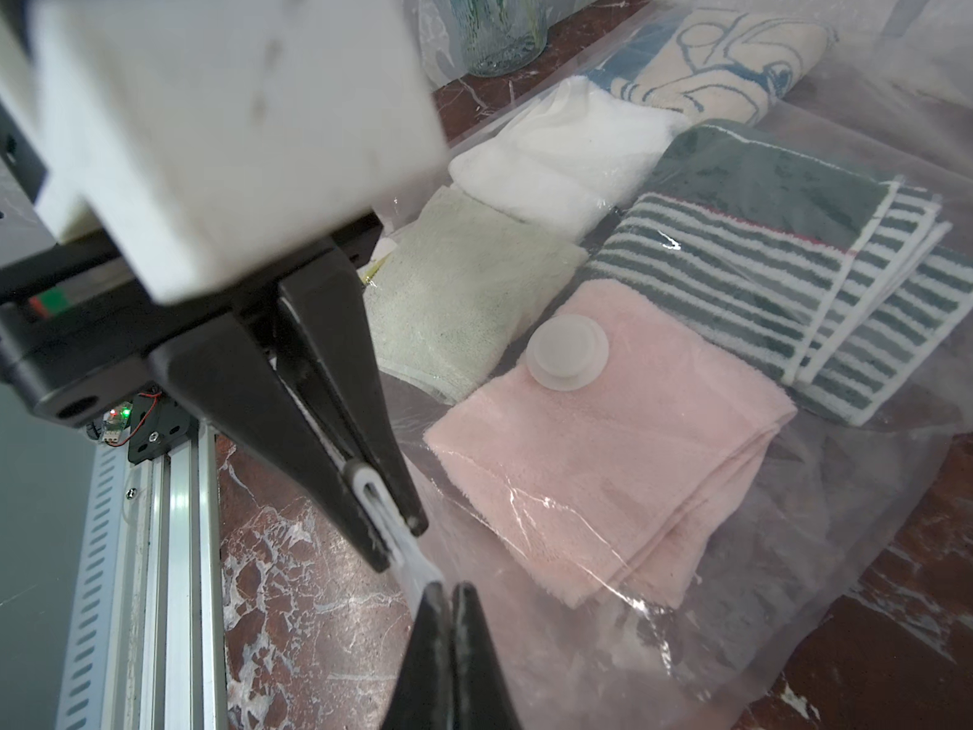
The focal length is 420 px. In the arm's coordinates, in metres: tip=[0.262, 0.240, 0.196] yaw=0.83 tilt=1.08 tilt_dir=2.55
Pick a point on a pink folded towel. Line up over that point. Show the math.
Pink folded towel: at (605, 477)
Going straight down, the gripper lands at: (534, 639)
Offset right in the picture ≈ 0.052 m
Offset up in the picture ≈ 0.071 m
Picture right, in the arm's axes = (cos(yaw), sin(yaw)) = (cos(0.83), sin(0.83)) = (0.675, 0.738)
Picture up, in the arm's axes = (-sin(yaw), cos(yaw)) = (-0.738, 0.675)
Move = offset right × picture right + offset up × picture up = 0.052 × (0.675, 0.738) + 0.071 × (-0.738, 0.675) = (-0.017, 0.086) m
Target = tip + move = (0.262, 0.240) + (-0.017, 0.086) = (0.245, 0.326) m
Length of the move = √((-0.017)² + 0.086²) = 0.088 m
Lined up already (within 0.02 m)? 0.088 ≥ 0.02, so no
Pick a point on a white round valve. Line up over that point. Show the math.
White round valve: at (566, 351)
Going straight down, the gripper lands at: (534, 639)
Offset right in the picture ≈ 0.044 m
Offset up in the picture ≈ 0.151 m
Picture right, in the arm's axes = (cos(yaw), sin(yaw)) = (cos(0.83), sin(0.83)) = (0.675, 0.738)
Picture up, in the arm's axes = (-sin(yaw), cos(yaw)) = (-0.738, 0.675)
Move = offset right × picture right + offset up × picture up = 0.044 × (0.675, 0.738) + 0.151 × (-0.738, 0.675) = (-0.082, 0.134) m
Target = tip + move = (0.262, 0.240) + (-0.082, 0.134) = (0.180, 0.374) m
Length of the move = √((-0.082)² + 0.134²) = 0.157 m
Lined up already (within 0.02 m)? 0.157 ≥ 0.02, so no
